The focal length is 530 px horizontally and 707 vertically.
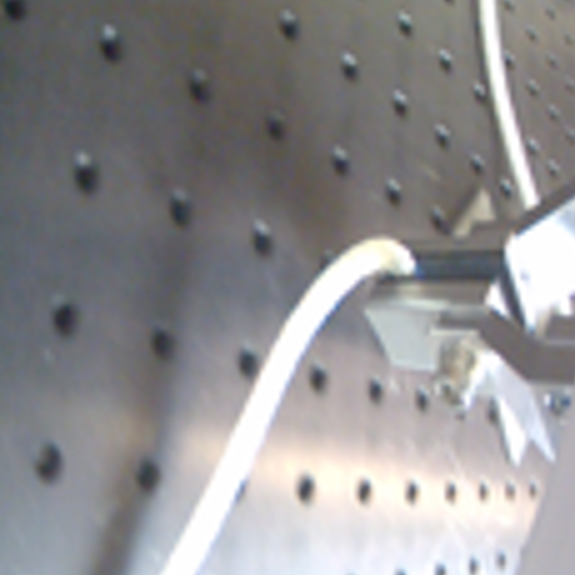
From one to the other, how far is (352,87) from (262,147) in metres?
0.04

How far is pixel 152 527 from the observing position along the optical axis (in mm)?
119

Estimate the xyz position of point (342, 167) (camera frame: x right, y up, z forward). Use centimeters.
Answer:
(1.7, 2.8, 16.2)

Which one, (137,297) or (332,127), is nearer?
(137,297)

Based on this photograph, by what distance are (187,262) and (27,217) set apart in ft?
0.13

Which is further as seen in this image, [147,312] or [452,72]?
[452,72]

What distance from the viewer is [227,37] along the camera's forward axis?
13.5cm

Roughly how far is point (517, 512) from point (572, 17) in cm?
22.3

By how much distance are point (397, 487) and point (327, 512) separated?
0.103 feet

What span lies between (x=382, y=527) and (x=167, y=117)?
0.382 ft

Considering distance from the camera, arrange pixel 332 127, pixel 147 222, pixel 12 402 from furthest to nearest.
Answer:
1. pixel 332 127
2. pixel 147 222
3. pixel 12 402

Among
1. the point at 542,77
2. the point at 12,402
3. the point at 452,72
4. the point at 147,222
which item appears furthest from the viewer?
the point at 542,77

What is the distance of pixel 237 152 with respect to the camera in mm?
136

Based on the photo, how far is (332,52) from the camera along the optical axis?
0.517 feet

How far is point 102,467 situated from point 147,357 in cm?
2.2

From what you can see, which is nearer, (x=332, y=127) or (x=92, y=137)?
(x=92, y=137)

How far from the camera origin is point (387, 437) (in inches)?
6.62

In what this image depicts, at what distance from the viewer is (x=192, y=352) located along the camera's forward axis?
0.13 metres

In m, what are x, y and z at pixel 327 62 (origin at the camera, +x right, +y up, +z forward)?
(0.012, 0.051, 0.156)

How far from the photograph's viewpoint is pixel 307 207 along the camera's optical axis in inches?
5.90

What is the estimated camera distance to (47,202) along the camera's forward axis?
0.11 metres

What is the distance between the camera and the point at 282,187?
5.70 inches

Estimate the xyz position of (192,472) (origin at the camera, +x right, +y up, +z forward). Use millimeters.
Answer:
(-23, -34, 126)
